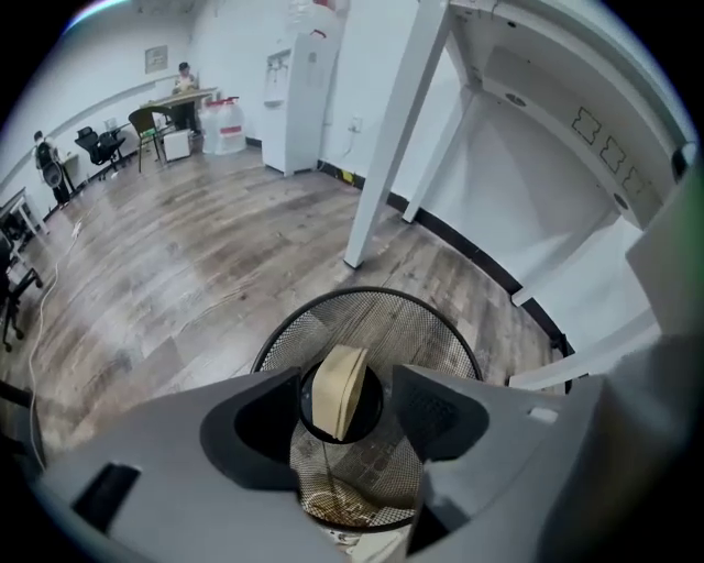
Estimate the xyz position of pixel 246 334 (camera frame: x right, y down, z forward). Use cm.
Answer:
(-25.8, 12.5, 36.3)

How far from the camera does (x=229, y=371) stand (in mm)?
304

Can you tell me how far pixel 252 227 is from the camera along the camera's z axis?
58.6 cm

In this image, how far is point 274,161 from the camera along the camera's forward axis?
34.74 inches

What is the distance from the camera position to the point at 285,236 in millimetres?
588

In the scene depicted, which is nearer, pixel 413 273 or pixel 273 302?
pixel 273 302

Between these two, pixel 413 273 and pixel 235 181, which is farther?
pixel 235 181

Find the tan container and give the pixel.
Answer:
(339, 389)

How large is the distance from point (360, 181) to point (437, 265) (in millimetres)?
696

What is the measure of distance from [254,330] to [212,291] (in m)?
0.19

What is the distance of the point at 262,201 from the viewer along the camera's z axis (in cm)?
70.0

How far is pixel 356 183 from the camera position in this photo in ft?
3.14

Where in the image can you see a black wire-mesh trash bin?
(386, 324)

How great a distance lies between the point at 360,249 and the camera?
49.1 cm

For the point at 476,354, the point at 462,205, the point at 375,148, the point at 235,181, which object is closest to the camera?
the point at 375,148

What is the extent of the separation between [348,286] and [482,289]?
65.6 centimetres

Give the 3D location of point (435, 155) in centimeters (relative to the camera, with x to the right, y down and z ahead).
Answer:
(36.8, -56.5, 57.1)

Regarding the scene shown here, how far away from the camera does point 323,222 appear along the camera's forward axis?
0.69m

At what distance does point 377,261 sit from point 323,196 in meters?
0.51
